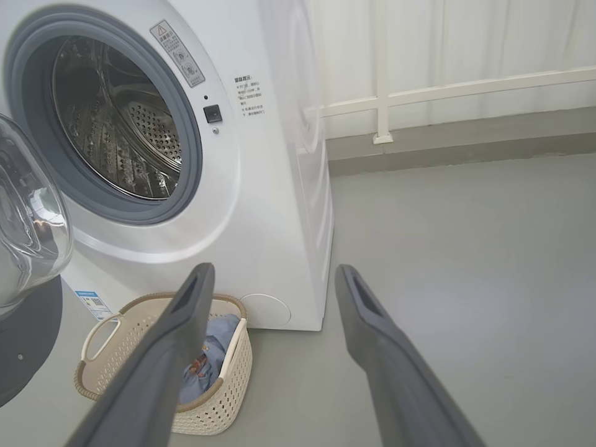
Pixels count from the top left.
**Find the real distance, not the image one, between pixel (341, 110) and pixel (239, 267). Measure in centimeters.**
Straight line: 83.4 cm.

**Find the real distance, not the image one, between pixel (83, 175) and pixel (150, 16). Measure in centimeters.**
Straight line: 31.1 cm.

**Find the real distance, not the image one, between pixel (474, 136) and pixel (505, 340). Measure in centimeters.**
Straight line: 77.9 cm.

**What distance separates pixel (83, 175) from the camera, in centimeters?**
Around 49.8 cm.

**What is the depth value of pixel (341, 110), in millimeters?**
The depth is 1136 mm.

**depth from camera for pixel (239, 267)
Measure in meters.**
It's about 0.510 m away.

